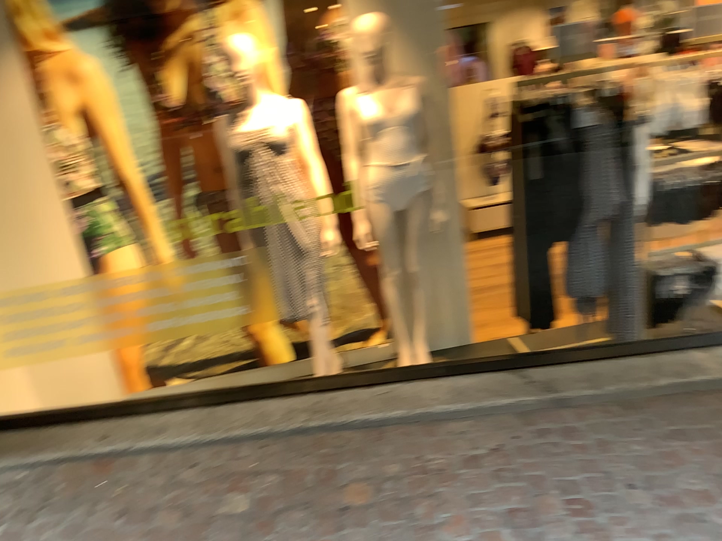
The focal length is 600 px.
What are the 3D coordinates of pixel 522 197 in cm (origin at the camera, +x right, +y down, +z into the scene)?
(79, -35, 283)

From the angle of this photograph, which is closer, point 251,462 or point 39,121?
point 251,462

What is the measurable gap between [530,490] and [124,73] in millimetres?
2479

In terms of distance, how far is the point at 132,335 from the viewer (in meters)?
2.47

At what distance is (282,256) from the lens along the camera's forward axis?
9.61 feet

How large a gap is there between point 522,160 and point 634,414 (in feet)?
3.95

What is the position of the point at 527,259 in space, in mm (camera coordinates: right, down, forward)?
(835, -56, 2889)

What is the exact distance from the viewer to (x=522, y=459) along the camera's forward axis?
2195 millimetres

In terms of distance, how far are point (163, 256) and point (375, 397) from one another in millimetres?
1053

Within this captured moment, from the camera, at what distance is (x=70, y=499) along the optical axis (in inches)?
83.7

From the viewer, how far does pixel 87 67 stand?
2.75m

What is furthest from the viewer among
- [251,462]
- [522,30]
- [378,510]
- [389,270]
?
[389,270]

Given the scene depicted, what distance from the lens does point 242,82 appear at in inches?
111

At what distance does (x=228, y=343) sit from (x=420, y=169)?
139cm

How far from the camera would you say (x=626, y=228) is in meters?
2.97

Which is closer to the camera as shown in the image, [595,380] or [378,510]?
[378,510]

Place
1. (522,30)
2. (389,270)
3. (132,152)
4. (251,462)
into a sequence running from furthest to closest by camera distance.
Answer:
(389,270) > (132,152) > (522,30) > (251,462)

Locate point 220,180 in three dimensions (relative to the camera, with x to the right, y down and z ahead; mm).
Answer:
(-623, -419, 2764)

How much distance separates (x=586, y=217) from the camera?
111 inches

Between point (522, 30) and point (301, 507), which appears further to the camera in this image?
point (522, 30)

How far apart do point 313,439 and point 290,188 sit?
47.1 inches

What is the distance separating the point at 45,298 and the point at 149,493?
94 cm

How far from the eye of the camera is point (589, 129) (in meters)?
2.67
